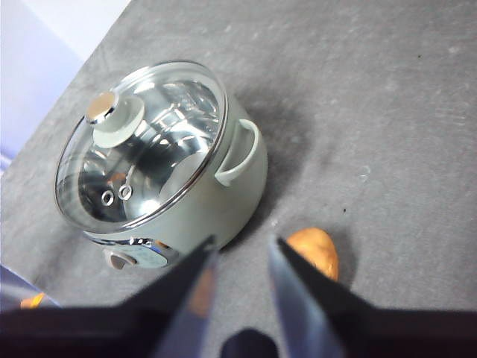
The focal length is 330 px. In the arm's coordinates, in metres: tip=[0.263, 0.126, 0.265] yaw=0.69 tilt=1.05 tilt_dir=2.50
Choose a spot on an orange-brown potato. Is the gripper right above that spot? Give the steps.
Orange-brown potato: at (311, 242)
Going straight down, the gripper lands at: (341, 351)
Offset right in the picture ≈ -0.005 m
Offset up in the picture ≈ 0.088 m
Picture right, in the arm's axes = (cos(yaw), sin(yaw)) = (cos(0.69), sin(0.69)) = (0.771, 0.637)
Picture up, in the arm's axes = (-sin(yaw), cos(yaw)) = (-0.637, 0.771)
Move = offset right · picture right + offset up · picture up = -0.005 · (0.771, 0.637) + 0.088 · (-0.637, 0.771) = (-0.060, 0.065) m
New position = tip + move = (0.263, 0.126) + (-0.060, 0.065) = (0.203, 0.191) m
Length of the move = √((-0.060)² + 0.065²) = 0.088 m
Lined up (within 0.02 m)? 0.088 ≥ 0.02, so no
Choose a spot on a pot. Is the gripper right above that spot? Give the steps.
Pot: at (161, 171)
Going straight down, the gripper lands at: (341, 351)
Offset right in the picture ≈ -0.223 m
Offset up in the picture ≈ 0.253 m
Picture right, in the arm's axes = (cos(yaw), sin(yaw)) = (cos(0.69), sin(0.69)) = (0.771, 0.637)
Picture up, in the arm's axes = (-sin(yaw), cos(yaw)) = (-0.637, 0.771)
Move = offset right · picture right + offset up · picture up = -0.223 · (0.771, 0.637) + 0.253 · (-0.637, 0.771) = (-0.333, 0.053) m
New position = tip + move = (0.263, 0.126) + (-0.333, 0.053) = (-0.070, 0.179) m
Length of the move = √((-0.333)² + 0.053²) = 0.337 m
Lined up (within 0.02 m)? 0.337 ≥ 0.02, so no
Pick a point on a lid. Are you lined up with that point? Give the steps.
Lid: at (144, 139)
Going straight down, the gripper lands at: (341, 351)
Offset right in the picture ≈ -0.226 m
Offset up in the picture ≈ 0.278 m
Picture right, in the arm's axes = (cos(yaw), sin(yaw)) = (cos(0.69), sin(0.69)) = (0.771, 0.637)
Picture up, in the arm's axes = (-sin(yaw), cos(yaw)) = (-0.637, 0.771)
Move = offset right · picture right + offset up · picture up = -0.226 · (0.771, 0.637) + 0.278 · (-0.637, 0.771) = (-0.351, 0.070) m
New position = tip + move = (0.263, 0.126) + (-0.351, 0.070) = (-0.088, 0.196) m
Length of the move = √((-0.351)² + 0.070²) = 0.358 m
Lined up (within 0.02 m)? 0.358 ≥ 0.02, so no
